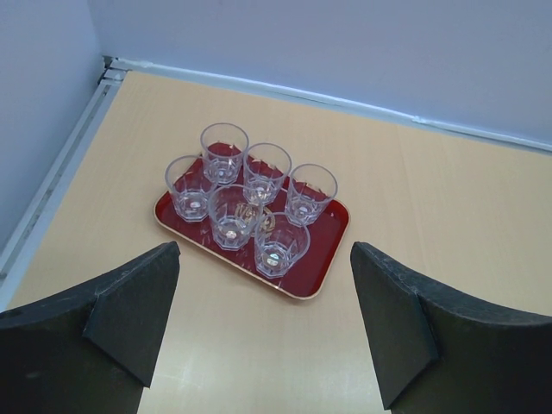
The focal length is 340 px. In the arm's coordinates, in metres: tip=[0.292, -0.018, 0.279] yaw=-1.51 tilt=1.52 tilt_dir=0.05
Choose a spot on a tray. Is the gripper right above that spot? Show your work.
Tray: at (335, 226)
Going straight down, the gripper lands at: (227, 371)
Gap right in the picture ≈ 0.137 m
Gap up in the picture ≈ 0.195 m
Picture right, in the arm's axes = (cos(yaw), sin(yaw)) = (cos(-1.51), sin(-1.51)) = (0.061, -0.998)
Picture up, in the arm's axes = (-sin(yaw), cos(yaw)) = (0.998, 0.061)
Move = gap right × picture right + gap up × picture up = 0.137 × (0.061, -0.998) + 0.195 × (0.998, 0.061) = (0.203, -0.125) m
New position = tip + move = (0.292, -0.018) + (0.203, -0.125) = (0.495, -0.143) m
Distance to move = √(0.203² + (-0.125)²) = 0.238 m
Lined up (within 0.02 m)? 0.238 ≥ 0.02, so no
